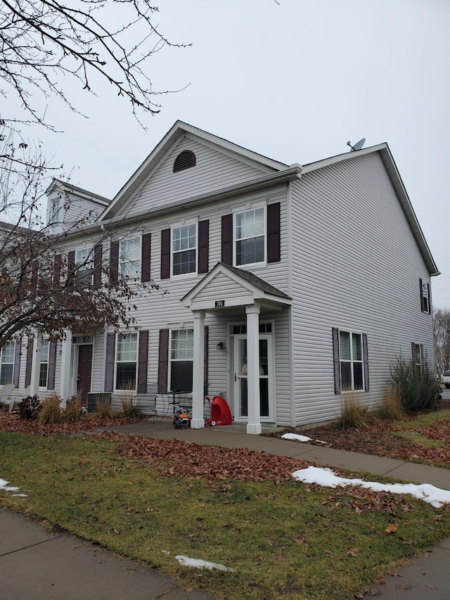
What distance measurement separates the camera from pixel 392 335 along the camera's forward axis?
18203 millimetres

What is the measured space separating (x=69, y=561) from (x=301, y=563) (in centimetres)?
203

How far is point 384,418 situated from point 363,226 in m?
6.59

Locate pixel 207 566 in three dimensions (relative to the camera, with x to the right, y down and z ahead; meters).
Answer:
(-0.15, 2.25, 4.02)

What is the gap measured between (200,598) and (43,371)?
52.9 ft

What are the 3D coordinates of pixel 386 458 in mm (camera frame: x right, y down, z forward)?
(2800, 2757, 8273)

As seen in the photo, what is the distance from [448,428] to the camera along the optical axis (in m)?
12.1

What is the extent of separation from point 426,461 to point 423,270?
16.9m

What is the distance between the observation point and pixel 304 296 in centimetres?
1258

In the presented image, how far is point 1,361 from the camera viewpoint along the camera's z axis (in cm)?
1984

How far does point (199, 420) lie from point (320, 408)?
3319 millimetres

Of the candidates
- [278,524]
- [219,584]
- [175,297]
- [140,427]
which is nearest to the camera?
[219,584]

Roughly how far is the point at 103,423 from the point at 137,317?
3.66 m

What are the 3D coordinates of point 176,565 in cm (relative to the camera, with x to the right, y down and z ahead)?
(-41, 224, 403)

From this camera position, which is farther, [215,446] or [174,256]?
[174,256]

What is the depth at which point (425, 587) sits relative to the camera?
372 centimetres

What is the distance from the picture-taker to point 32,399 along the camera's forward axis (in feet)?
47.4

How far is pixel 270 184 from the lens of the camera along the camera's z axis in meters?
12.5

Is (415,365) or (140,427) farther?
(415,365)

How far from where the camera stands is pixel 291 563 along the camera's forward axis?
4.06 meters

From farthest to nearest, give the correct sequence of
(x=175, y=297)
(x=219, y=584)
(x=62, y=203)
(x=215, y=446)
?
(x=62, y=203)
(x=175, y=297)
(x=215, y=446)
(x=219, y=584)

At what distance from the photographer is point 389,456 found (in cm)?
850

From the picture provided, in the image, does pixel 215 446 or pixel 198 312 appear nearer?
pixel 215 446
